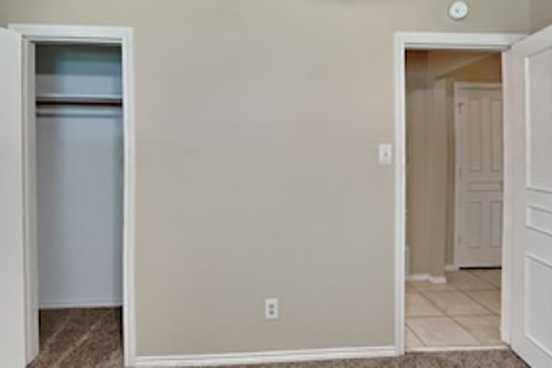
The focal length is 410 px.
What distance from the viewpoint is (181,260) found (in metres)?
2.38

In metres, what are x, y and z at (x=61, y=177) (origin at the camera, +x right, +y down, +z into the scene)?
(-1.70, -0.08, 3.18)

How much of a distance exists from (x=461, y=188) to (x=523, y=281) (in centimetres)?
207

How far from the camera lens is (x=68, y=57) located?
3.06 metres

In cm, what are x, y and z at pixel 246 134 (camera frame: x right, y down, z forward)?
(-18, -30, 236)

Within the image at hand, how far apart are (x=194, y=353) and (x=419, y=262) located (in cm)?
241

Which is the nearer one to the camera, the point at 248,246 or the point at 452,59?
the point at 248,246

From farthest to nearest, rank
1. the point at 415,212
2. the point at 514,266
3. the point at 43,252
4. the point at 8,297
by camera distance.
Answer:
1. the point at 415,212
2. the point at 43,252
3. the point at 514,266
4. the point at 8,297

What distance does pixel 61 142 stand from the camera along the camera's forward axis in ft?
10.3

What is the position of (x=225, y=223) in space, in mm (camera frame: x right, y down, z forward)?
(-300, 211, 2396)

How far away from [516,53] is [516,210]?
35.8 inches

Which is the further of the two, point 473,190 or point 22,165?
point 473,190

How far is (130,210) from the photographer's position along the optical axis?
2.31 meters

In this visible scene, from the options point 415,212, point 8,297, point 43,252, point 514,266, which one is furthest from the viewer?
point 415,212

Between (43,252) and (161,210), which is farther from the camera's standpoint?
(43,252)

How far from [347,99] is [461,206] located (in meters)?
2.61

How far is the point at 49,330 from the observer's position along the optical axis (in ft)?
9.17

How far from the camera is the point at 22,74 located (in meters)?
2.13

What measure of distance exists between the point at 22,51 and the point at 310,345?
2309 millimetres

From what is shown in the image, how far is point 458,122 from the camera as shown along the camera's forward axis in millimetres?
4284

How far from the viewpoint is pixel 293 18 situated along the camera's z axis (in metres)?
2.33

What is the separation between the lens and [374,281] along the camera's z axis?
98.9 inches

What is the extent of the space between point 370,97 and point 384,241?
85 centimetres
